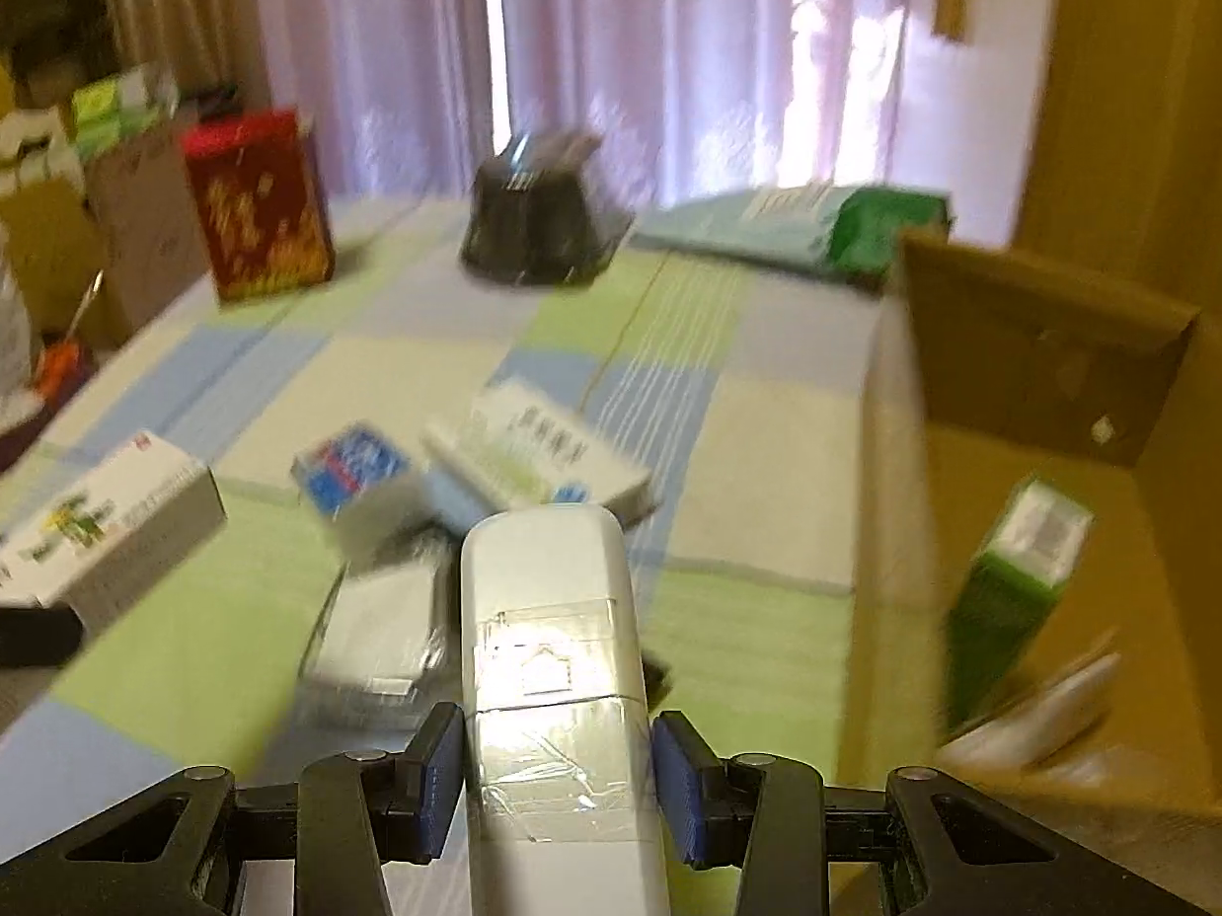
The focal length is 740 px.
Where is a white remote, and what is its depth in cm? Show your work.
Position in the image: (549, 645)
Edge pixels: (469, 725), (646, 712)
Size in the image = sqrt((646 - 469)^2 + (725 - 712)^2) = 177 px
True size: about 3.3 cm
Depth = focal length * true size / size in the image = 740 * 3.3 / 177 = 13.8 cm
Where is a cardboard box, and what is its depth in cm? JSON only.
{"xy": [1056, 418], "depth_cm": 38.5}
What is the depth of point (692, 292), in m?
0.552
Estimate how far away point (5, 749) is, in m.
0.289
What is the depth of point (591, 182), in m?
0.554
